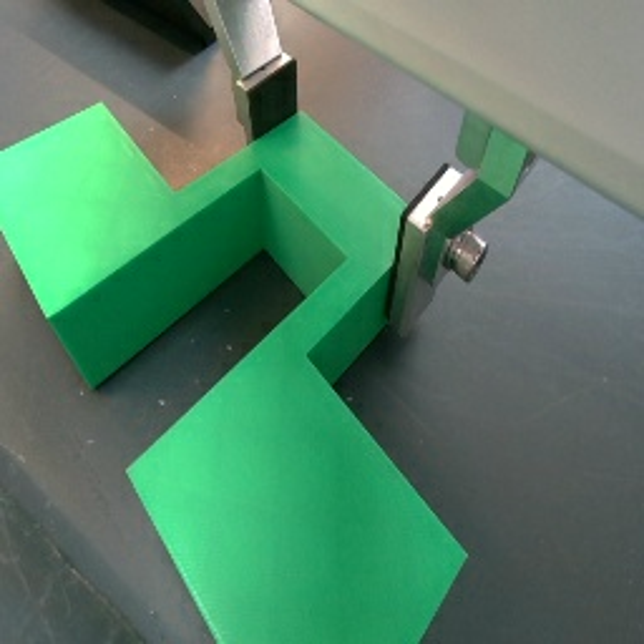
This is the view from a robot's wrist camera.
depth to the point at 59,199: 5.4 in.
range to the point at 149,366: 5.2 in.
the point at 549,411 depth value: 5.3 in.
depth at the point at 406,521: 3.7 in.
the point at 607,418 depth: 5.3 in.
